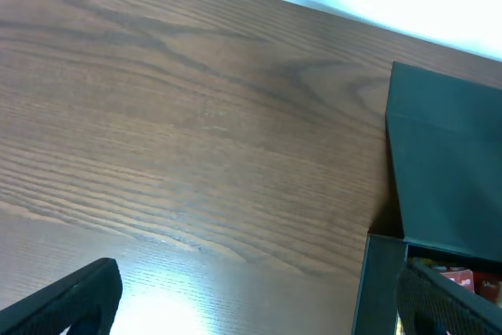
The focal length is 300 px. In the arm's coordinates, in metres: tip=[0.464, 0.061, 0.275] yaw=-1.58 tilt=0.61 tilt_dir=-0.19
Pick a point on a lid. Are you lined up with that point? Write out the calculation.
Lid: at (473, 214)
Going straight down, the gripper lands at: (226, 227)
Offset right in the image ≈ 0.282 m
Offset up in the image ≈ 0.018 m
Image right, in the arm's axes = (cos(yaw), sin(yaw)) = (cos(-1.58), sin(-1.58)) = (-0.009, -1.000)
Image up, in the arm's axes = (-sin(yaw), cos(yaw)) = (1.000, -0.009)
Move = offset right × image right + offset up × image up = 0.282 × (-0.009, -1.000) + 0.018 × (1.000, -0.009) = (0.015, -0.282) m
New position = tip + move = (0.464, 0.061) + (0.015, -0.282) = (0.479, -0.221) m
Distance to move = √(0.015² + (-0.282)²) = 0.282 m
Lined up (within 0.02 m)? 0.282 ≥ 0.02, so no
